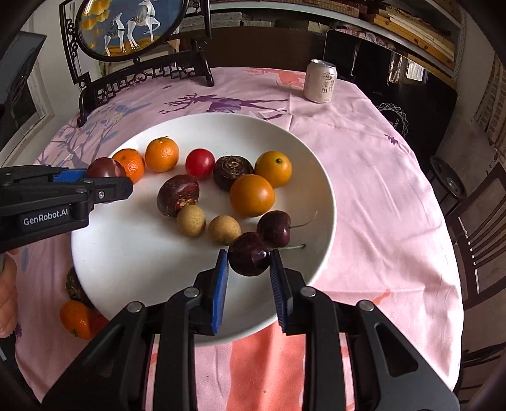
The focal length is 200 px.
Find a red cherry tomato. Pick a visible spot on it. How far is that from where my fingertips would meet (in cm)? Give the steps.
Where the fingertips would meet: at (252, 260), depth ≈ 12.9 cm
Red cherry tomato: at (199, 163), depth ≈ 18.5 cm
Ahead = object depth − fingertip depth = 18.5 − 12.9 = 5.6 cm
Right of the fingertips ≈ -5.1 cm
Down from the fingertips ≈ -7.9 cm
Total distance = √(ahead² + right² + down²) = √(5.6² + (-5.1)² + (-7.9)²) = 10.9 cm
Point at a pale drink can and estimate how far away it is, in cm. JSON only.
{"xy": [321, 81], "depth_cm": 31.0}
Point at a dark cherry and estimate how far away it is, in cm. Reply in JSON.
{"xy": [249, 257], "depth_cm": 11.7}
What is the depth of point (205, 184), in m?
0.197
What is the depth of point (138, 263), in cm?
14.6
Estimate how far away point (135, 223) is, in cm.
16.9
